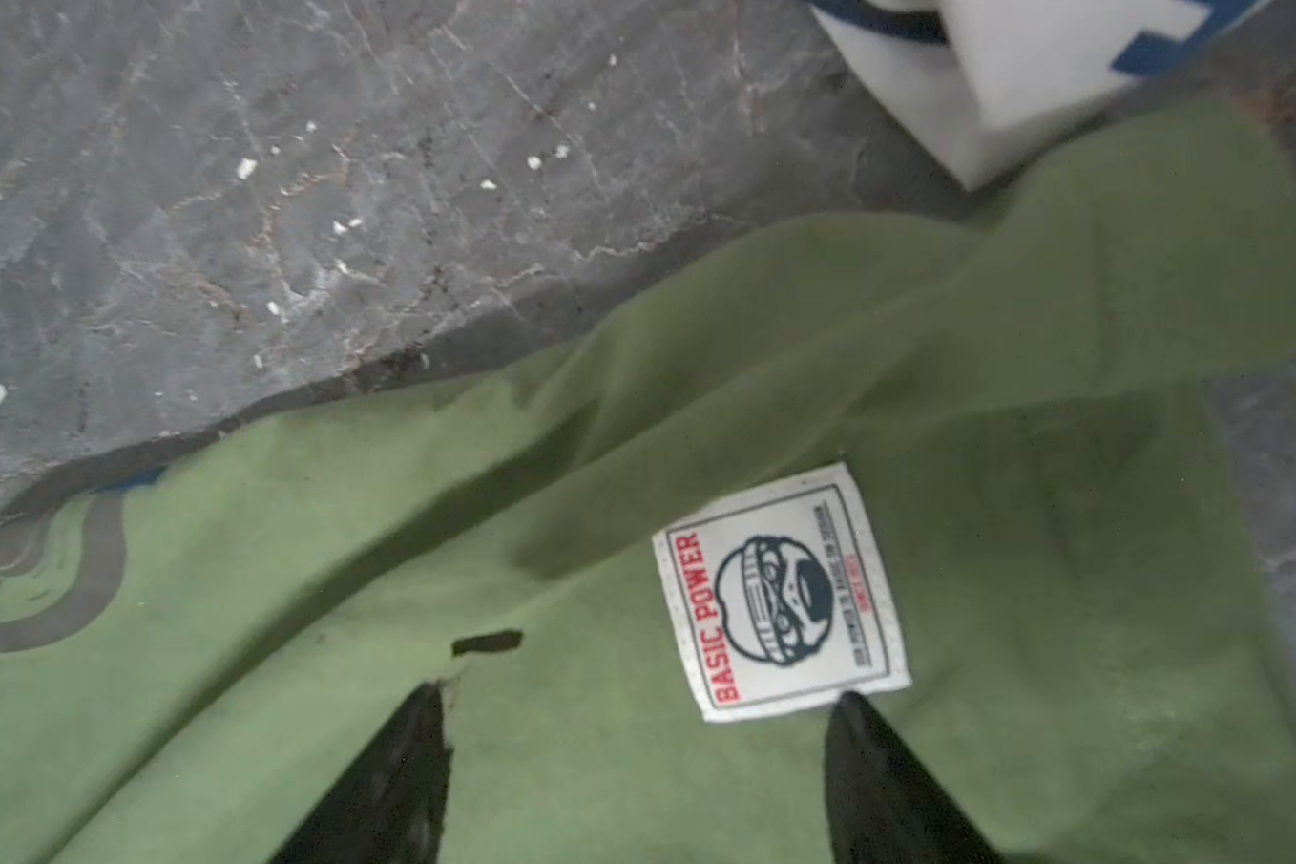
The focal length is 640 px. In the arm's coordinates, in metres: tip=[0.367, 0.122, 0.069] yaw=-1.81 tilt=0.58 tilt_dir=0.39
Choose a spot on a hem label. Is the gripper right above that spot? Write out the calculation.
Hem label: pixel (783, 591)
Where the gripper would land: (701, 616)
Gap right in the image ≈ 0.016 m
Gap up in the image ≈ 0.006 m
Image right, in the arm's axes = (cos(yaw), sin(yaw)) = (cos(-1.81), sin(-1.81)) = (-0.237, -0.972)
Image up, in the arm's axes = (-sin(yaw), cos(yaw)) = (0.972, -0.237)
Move = gap right × image right + gap up × image up = 0.016 × (-0.237, -0.972) + 0.006 × (0.972, -0.237) = (0.002, -0.017) m
Target = tip + move = (0.367, 0.122) + (0.002, -0.017) = (0.369, 0.105) m
Length of the move = √(0.002² + (-0.017)²) = 0.017 m
Lined up (within 0.02 m)? 0.017 < 0.02, so yes
